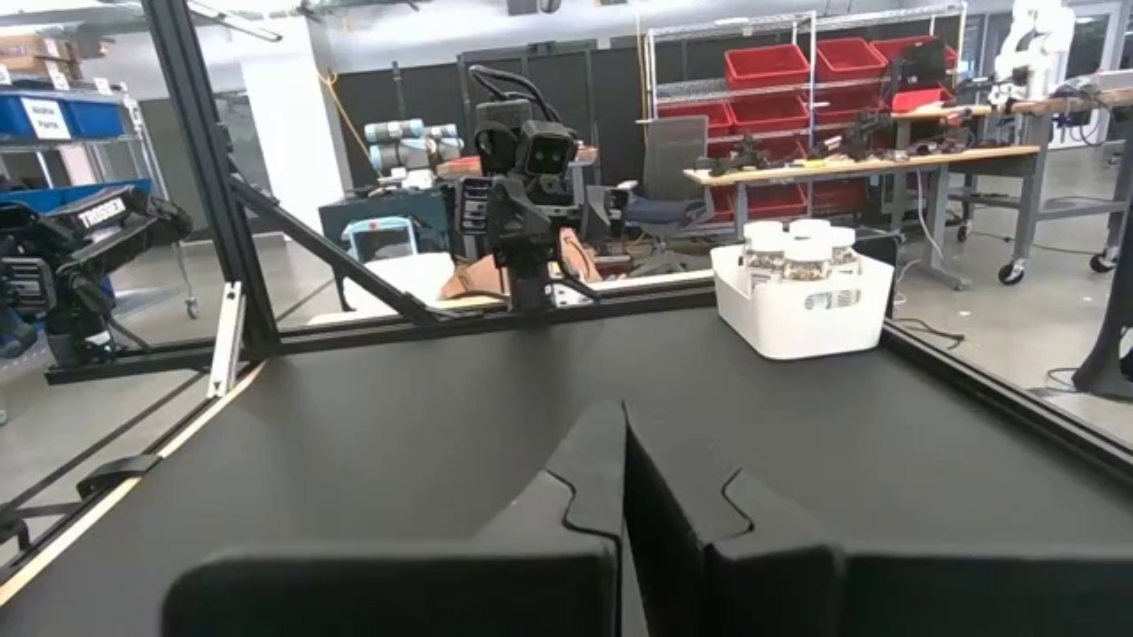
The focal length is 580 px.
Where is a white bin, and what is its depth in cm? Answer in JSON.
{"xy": [804, 319], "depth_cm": 56.3}
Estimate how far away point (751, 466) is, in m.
0.42
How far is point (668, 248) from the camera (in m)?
4.68
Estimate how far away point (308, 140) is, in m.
4.25
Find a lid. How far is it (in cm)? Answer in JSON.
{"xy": [811, 248], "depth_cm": 57.0}
